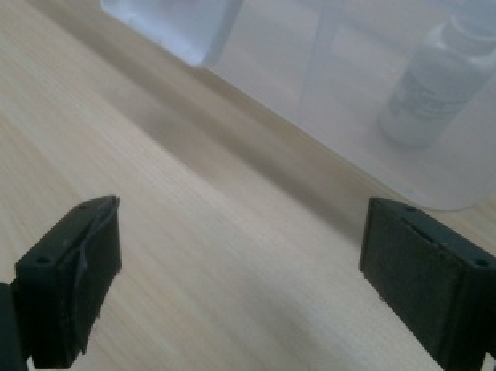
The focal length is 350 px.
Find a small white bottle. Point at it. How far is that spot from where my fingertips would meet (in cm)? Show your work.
Where the fingertips would meet: at (235, 212), depth: about 11.2 cm
Small white bottle: at (455, 60), depth: about 13.4 cm
Forward = object depth - fingertip depth = 13.4 - 11.2 = 2.2 cm
Right of the fingertips: about 8.7 cm
Down from the fingertips: about -5.8 cm
Straight-line distance = sqrt(forward^2 + right^2 + down^2) = sqrt(2.2^2 + 8.7^2 + (-5.8)^2) = 10.7 cm
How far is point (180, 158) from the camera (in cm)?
18.5
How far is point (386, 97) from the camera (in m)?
0.195
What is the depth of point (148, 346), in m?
0.145
